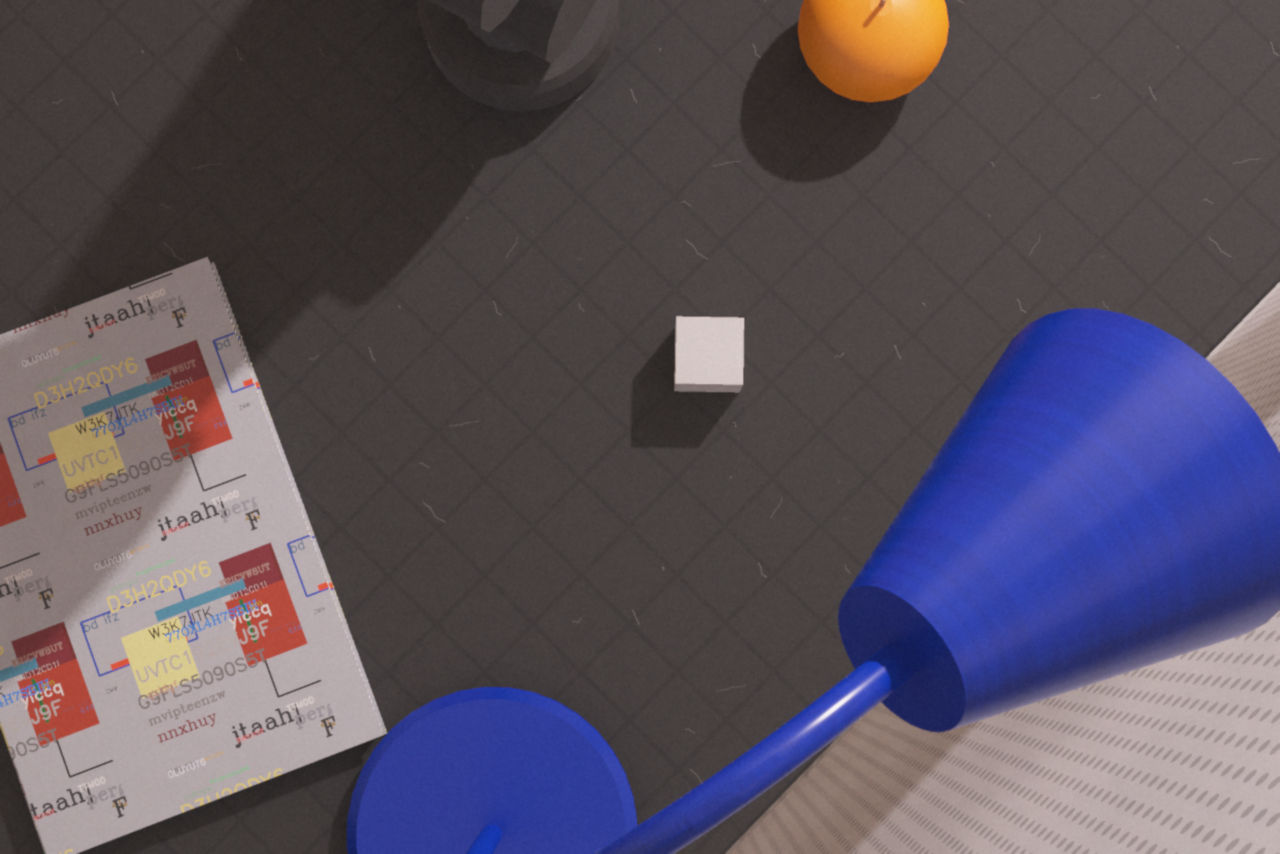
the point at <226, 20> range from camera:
92.8 cm
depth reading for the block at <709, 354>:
88.2 cm
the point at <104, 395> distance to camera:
89.6 cm
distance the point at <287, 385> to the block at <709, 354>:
19.8 cm
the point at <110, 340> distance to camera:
89.8 cm
